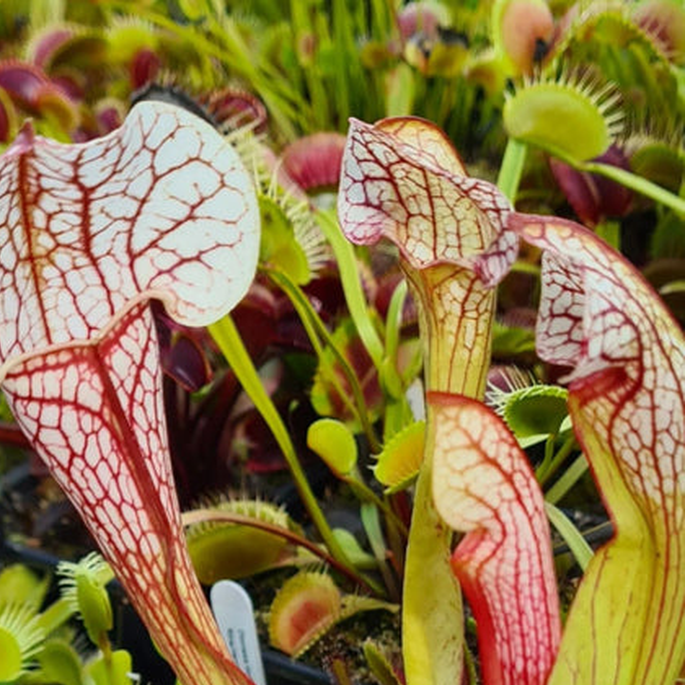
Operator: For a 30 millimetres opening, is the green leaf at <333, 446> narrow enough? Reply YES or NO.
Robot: YES.
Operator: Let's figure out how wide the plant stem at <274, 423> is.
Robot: 5 millimetres.
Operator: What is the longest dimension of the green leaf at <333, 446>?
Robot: 23 millimetres.
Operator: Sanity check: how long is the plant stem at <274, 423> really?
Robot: 106 millimetres.
